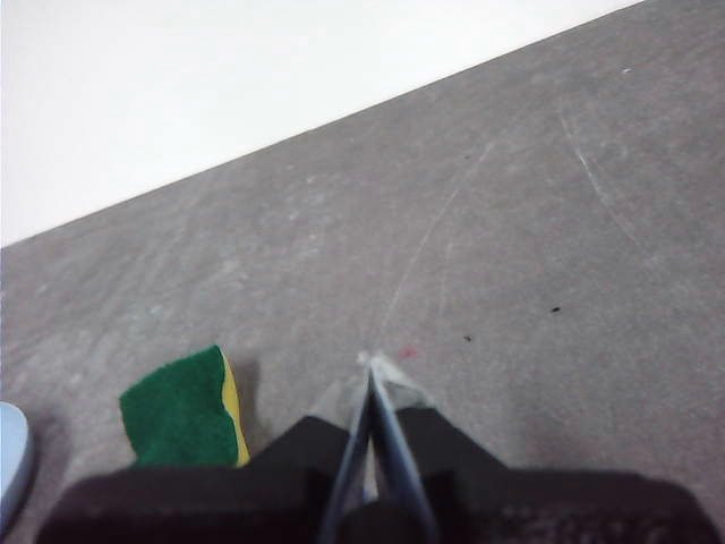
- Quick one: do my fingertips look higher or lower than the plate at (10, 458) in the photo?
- The fingertips are higher in the photo.
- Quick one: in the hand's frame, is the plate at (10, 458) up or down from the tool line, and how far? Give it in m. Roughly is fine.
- In the gripper's frame, the plate at (10, 458) sits relative to its pointing line, up or down, at 0.17 m down.
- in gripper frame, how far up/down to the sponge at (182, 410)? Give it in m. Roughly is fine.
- The gripper's vertical error to the sponge at (182, 410), expressed in its own frame, is 0.11 m down.
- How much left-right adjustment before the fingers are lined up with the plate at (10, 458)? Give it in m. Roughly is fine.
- In the left-right direction, the plate at (10, 458) is displaced from the claw by 0.24 m to the left.
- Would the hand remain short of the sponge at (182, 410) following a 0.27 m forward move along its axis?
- No
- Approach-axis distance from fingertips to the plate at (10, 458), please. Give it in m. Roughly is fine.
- In the pointing direction, the distance still to close between the jaws and the plate at (10, 458) is 0.16 m.
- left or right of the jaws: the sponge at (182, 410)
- Relative to my fingers, the sponge at (182, 410) is on my left.
